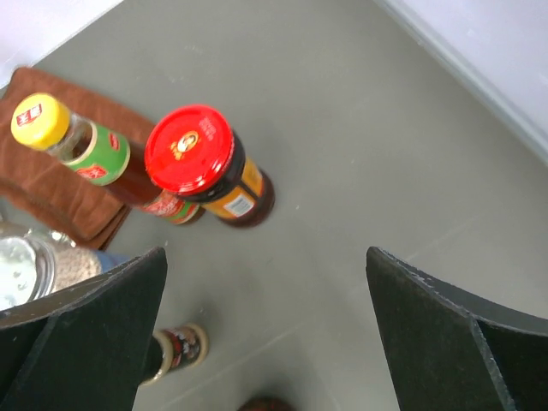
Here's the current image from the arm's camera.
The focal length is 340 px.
the red-lidded jar near (197,160) along-axis offset from the jaw tips (cm): 8.9
the red-lidded jar near (197,160) L/R of the gripper: left
